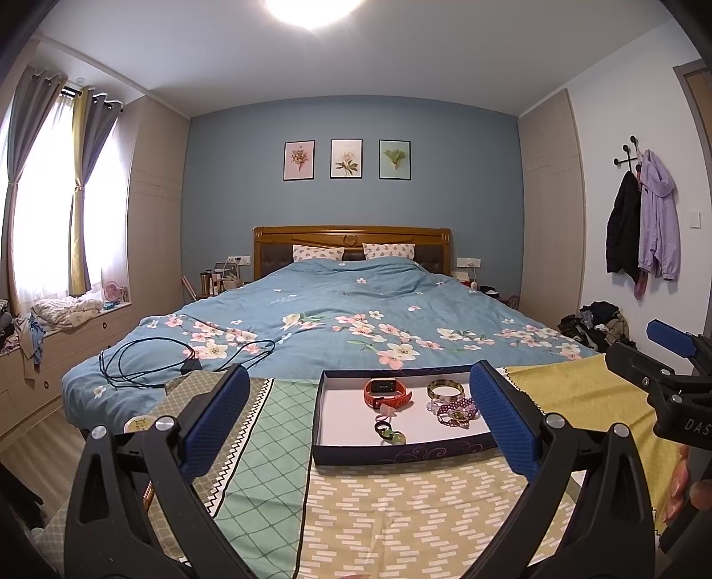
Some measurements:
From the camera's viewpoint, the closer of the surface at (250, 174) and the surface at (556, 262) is the surface at (556, 262).
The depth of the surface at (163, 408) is 1.0 feet.
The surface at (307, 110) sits 7.4 feet from the camera.
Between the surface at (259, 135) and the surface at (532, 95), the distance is 8.9 feet.
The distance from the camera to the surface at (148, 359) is 2.0 feet.
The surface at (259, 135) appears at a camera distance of 7.6 feet.
